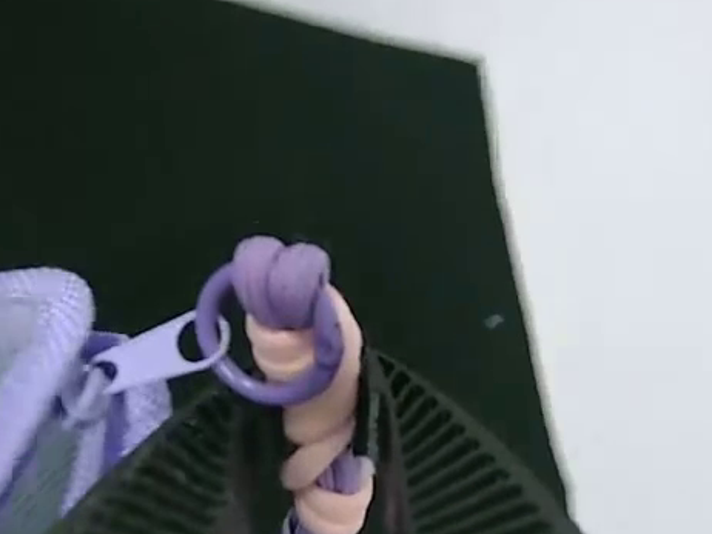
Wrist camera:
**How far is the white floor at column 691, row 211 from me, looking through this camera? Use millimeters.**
520mm

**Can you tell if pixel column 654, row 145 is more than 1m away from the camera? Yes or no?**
no

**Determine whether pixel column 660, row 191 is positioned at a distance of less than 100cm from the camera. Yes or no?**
yes

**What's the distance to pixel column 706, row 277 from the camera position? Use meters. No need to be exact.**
0.51m

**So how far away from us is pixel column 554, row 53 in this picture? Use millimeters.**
512mm

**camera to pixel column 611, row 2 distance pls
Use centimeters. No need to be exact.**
56cm

